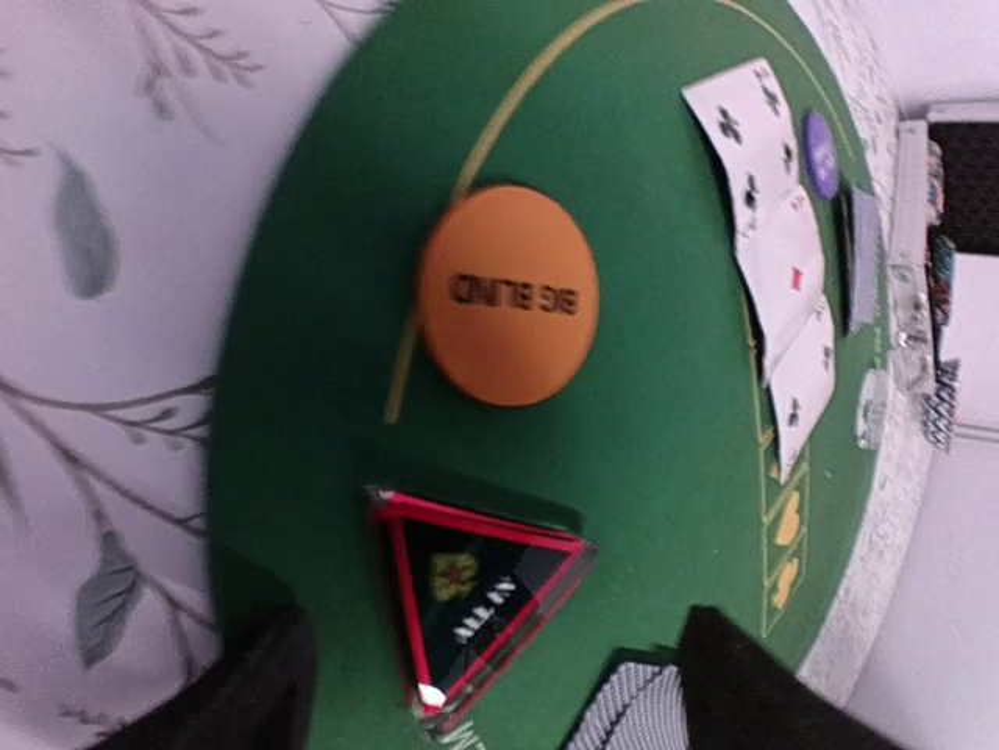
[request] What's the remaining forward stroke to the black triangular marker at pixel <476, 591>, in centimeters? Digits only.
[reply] 1.9
